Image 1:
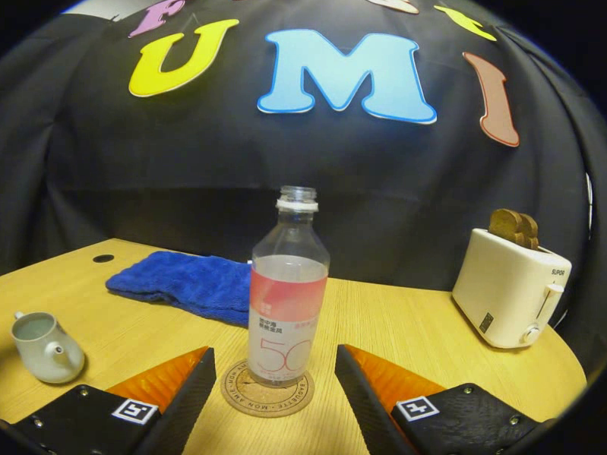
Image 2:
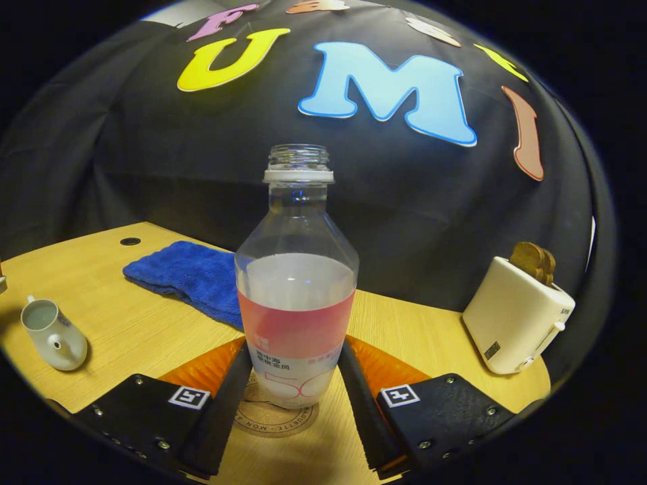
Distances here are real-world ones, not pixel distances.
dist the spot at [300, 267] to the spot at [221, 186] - 43.2 cm
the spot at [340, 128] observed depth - 34.5 cm
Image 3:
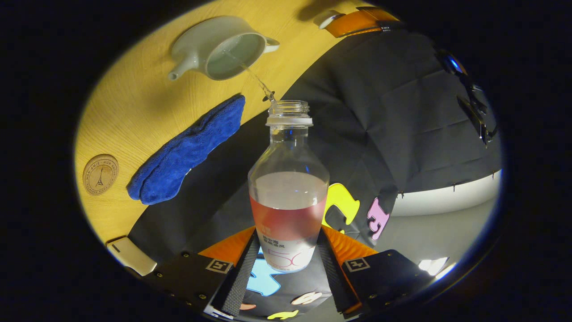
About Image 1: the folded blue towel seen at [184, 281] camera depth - 31.3 cm
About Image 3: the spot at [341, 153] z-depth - 55.1 cm
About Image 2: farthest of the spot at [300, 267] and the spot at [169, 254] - The spot at [169, 254]
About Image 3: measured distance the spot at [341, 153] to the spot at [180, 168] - 55.4 cm
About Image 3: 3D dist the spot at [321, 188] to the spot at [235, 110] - 28.4 cm
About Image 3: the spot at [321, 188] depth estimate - 7.9 cm
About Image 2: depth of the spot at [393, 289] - 40.6 cm
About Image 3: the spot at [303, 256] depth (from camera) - 10.1 cm
